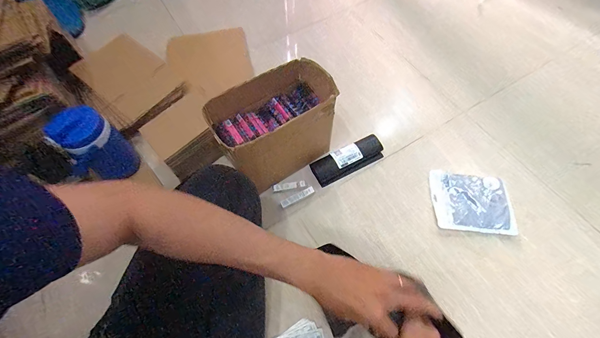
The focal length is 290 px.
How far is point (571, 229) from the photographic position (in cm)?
71.3

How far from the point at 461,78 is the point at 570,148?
36.5 cm

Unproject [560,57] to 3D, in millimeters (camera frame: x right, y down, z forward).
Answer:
(889, -380, 990)

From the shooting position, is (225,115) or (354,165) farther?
(354,165)

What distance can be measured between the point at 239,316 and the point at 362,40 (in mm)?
1007

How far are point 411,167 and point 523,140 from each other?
37.2 cm

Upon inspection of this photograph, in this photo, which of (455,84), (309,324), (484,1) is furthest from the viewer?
(484,1)

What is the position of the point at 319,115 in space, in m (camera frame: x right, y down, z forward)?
(0.043, -0.120, 0.649)

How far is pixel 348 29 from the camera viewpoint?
44.15 inches

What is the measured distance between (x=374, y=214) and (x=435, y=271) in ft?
0.613

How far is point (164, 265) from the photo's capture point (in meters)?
0.511

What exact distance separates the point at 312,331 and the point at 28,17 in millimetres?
995

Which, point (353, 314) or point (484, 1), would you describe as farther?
point (484, 1)

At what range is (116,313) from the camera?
0.476 metres

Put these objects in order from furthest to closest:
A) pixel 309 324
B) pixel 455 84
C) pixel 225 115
pixel 455 84
pixel 225 115
pixel 309 324

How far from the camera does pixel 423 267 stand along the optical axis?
2.225 ft

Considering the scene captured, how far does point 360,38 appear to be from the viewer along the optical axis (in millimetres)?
1104

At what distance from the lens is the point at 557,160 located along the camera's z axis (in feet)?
2.681

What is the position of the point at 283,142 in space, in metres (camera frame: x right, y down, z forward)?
(-0.038, -0.058, 0.648)

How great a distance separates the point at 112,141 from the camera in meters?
0.683

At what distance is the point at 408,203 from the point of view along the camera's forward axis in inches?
29.43

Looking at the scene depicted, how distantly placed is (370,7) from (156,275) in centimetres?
120.0

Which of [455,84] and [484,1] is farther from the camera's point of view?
[484,1]
